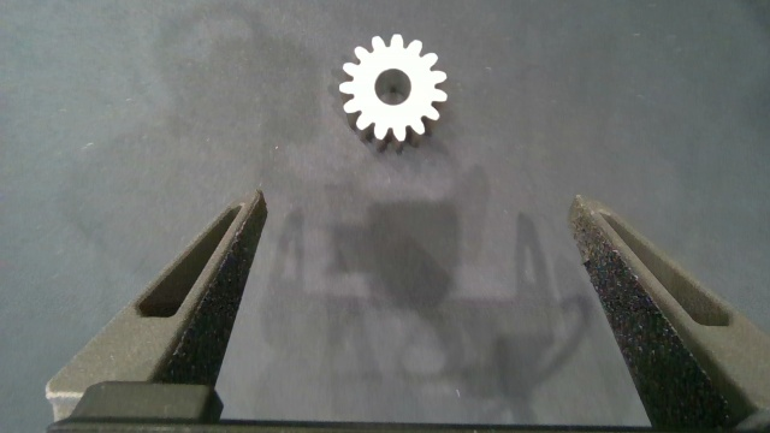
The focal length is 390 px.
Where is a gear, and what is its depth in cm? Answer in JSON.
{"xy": [394, 92], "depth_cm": 17.4}
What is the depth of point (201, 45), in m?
0.176
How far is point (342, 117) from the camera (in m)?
0.178
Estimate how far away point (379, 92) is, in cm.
16.8
